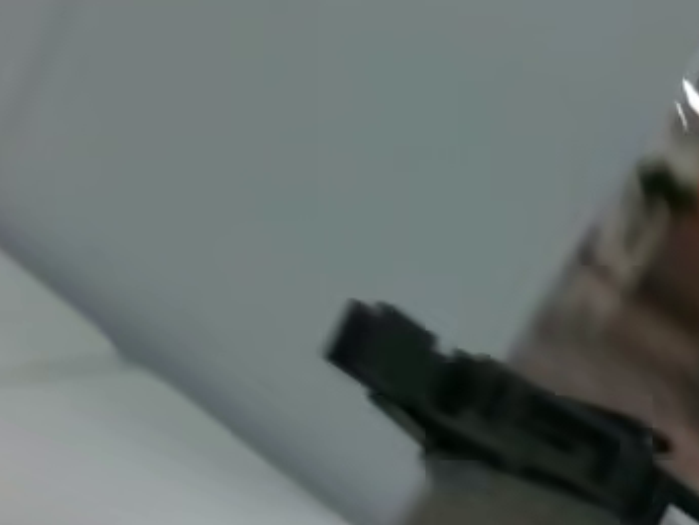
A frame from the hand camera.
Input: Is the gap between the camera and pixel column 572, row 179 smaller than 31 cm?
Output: No
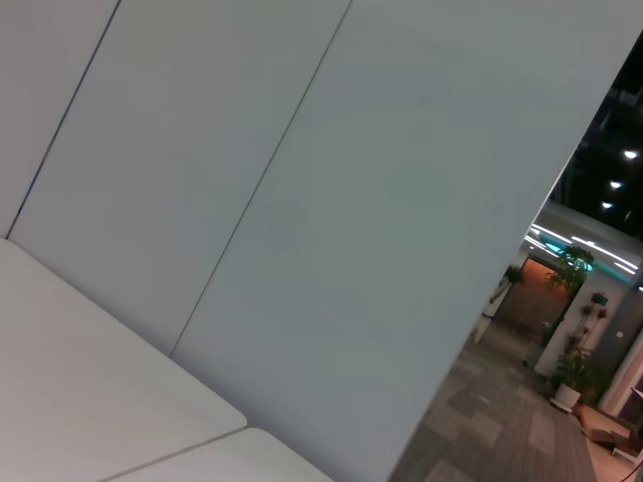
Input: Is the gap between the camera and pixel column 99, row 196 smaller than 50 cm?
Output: No
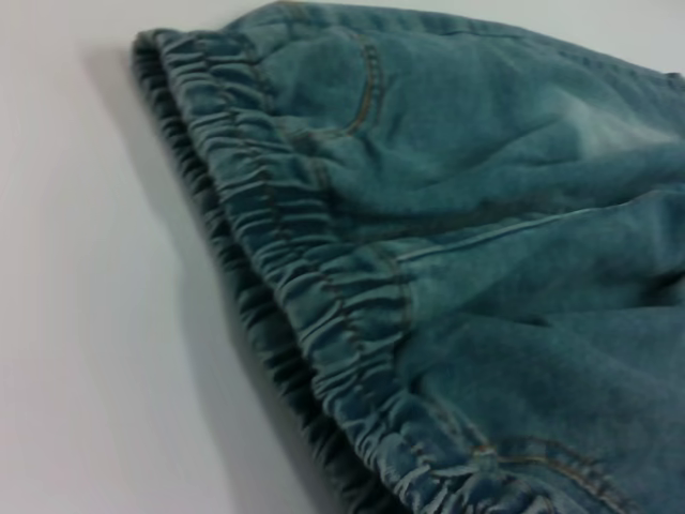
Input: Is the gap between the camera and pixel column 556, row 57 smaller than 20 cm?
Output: No
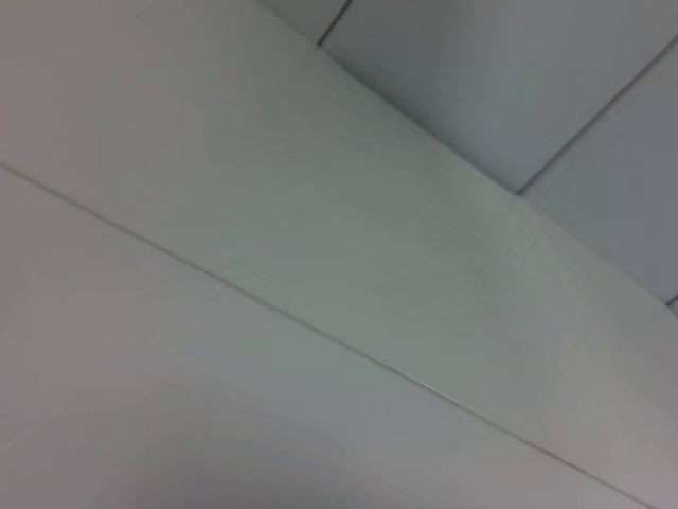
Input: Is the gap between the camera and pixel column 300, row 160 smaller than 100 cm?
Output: Yes
